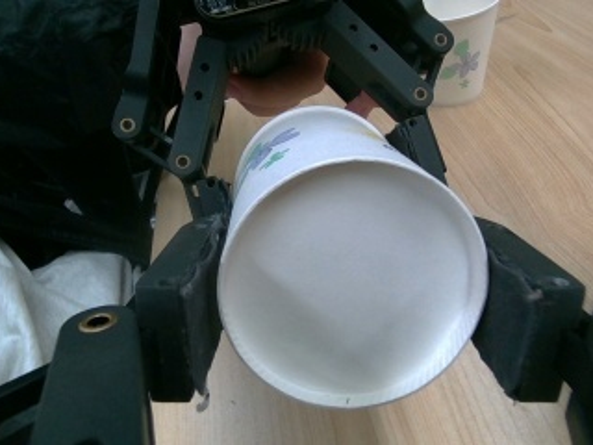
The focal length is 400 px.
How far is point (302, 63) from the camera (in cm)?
19.1
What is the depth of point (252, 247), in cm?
7.6
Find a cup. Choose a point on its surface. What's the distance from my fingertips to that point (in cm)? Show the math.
Where the fingertips would meet: at (338, 245), depth ≈ 11.2 cm
Cup: at (351, 286), depth ≈ 7.9 cm
Ahead = object depth − fingertip depth = 7.9 − 11.2 = -3.3 cm
Right of the fingertips ≈ 0.0 cm
Down from the fingertips ≈ 0.6 cm
Total distance = √(ahead² + right² + down²) = √((-3.3)² + 0.0² + 0.6²) = 3.4 cm
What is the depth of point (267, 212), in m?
0.075
